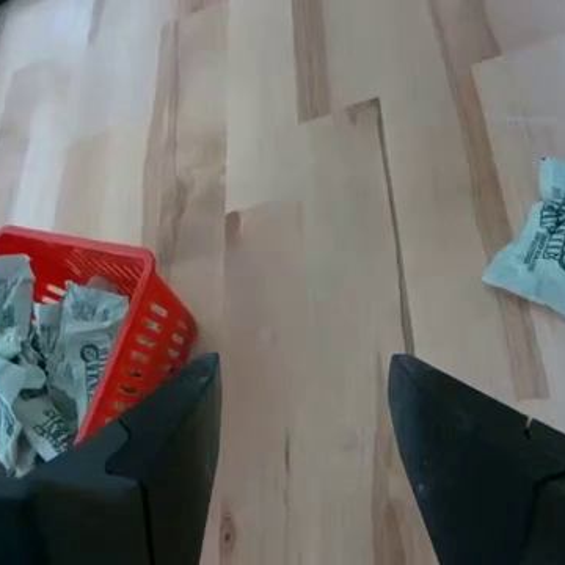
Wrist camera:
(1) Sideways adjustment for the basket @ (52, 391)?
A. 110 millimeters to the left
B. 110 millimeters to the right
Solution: A
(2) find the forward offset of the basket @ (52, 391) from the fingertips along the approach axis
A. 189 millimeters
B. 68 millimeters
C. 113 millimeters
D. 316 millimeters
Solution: C
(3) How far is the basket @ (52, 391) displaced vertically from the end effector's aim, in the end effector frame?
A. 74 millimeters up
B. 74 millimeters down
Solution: B
